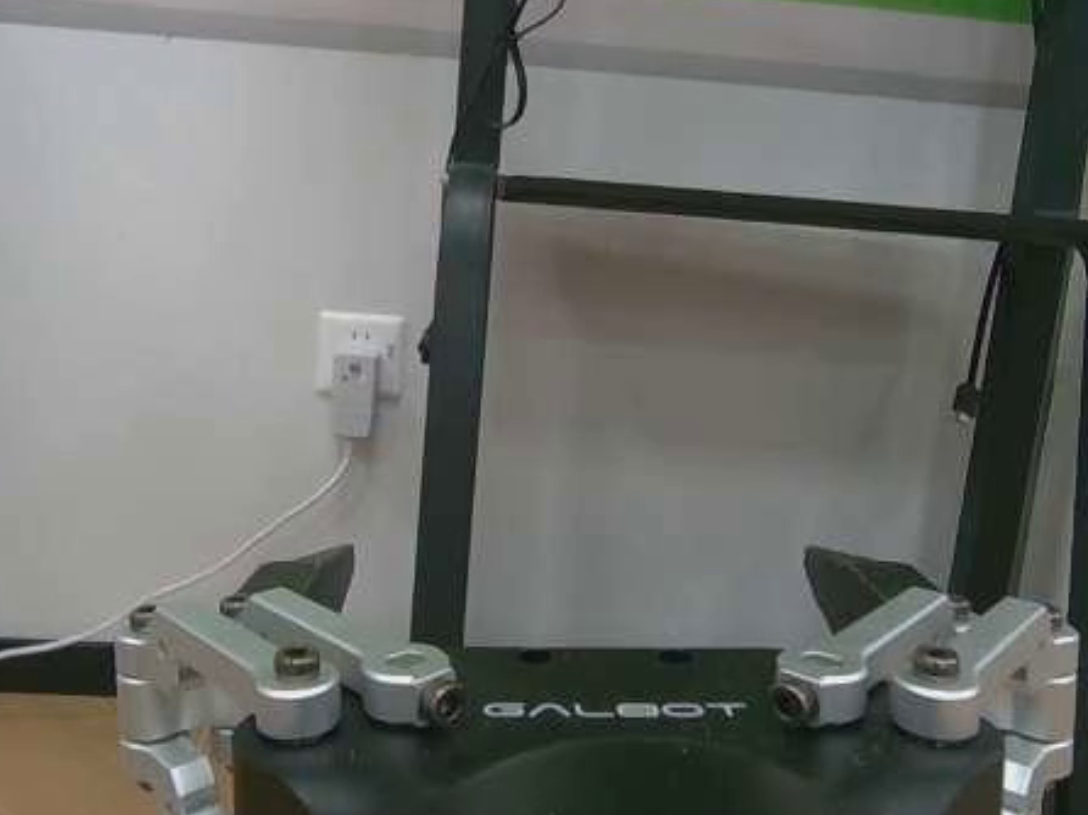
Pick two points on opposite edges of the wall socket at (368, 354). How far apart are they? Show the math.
True size ≈ 8.6 cm
Edges: (319, 350), (404, 357)
Size in pixels = √((404 - 319)² + (357 - 350)²) = 85 px
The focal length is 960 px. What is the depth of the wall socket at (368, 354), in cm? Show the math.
Distance = focal length · true size / size in pixels = 960 · 8.6 / 85 = 97.1 cm
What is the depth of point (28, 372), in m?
0.960
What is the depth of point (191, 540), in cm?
100.6
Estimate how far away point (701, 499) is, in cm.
104.0
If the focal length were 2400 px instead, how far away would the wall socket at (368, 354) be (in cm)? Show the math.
Distance = focal length · true size / size in pixels = 2400 · 8.6 / 85 = 242.8 cm
